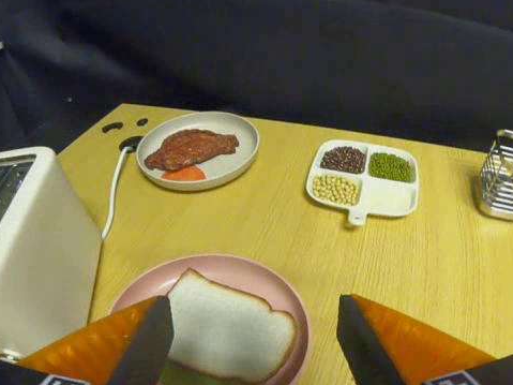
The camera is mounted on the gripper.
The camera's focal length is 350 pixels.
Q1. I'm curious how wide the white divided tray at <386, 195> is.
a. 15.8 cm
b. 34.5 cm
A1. a

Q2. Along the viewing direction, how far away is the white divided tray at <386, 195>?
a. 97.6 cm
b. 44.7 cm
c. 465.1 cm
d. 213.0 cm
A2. b

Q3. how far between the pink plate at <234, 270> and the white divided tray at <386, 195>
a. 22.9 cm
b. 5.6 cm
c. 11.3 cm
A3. a

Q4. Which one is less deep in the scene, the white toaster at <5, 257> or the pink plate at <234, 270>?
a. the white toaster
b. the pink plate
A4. a

